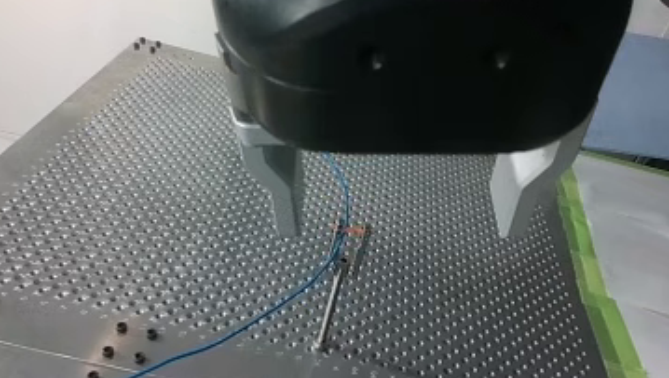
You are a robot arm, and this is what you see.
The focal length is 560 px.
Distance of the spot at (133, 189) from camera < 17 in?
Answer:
no
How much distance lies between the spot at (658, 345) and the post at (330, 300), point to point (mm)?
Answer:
447 mm
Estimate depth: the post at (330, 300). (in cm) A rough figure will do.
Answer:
56 cm
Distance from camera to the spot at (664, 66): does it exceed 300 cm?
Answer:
no
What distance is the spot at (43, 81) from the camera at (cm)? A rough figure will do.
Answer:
173 cm
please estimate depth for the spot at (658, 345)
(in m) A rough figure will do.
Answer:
0.70 m
